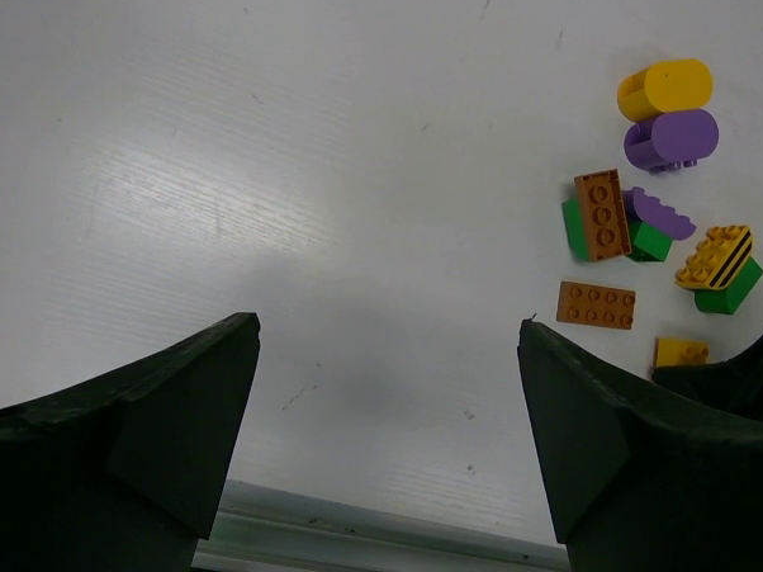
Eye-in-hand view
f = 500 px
Suppose the picture is shown in a mirror. Does the green brick at 714,302 then appear on the left?
[A] yes
[B] no

A

From the viewpoint of someone looking back toward the camera, is the green brick at 714,302 right of the orange-brown lego at 584,305?
[A] yes
[B] no

B

